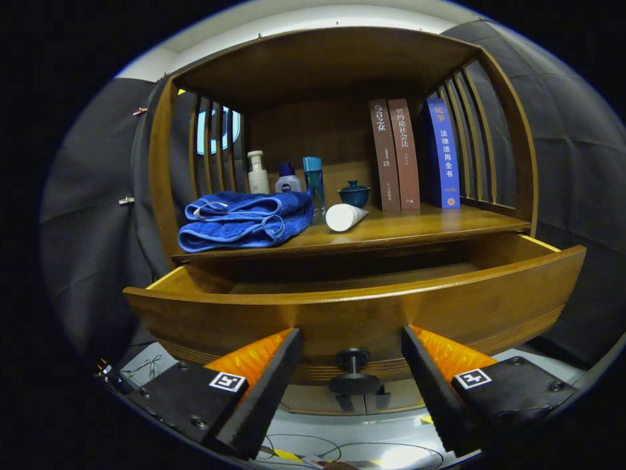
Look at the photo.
> The white tube at 345,217 or the point at 280,358, which one's closer?
the point at 280,358
> Check: the countertop at 437,224 nearer than 0.52 meters to camera? Write 1 for yes and 0 for no.
1
> Please report the distance between the lens and the dark lidded cup at 354,193. (Unit: m)
roughly 0.427 meters
> At what distance from the camera does the white pump bottle at 257,173 appear, in m?
roughly 0.442 meters
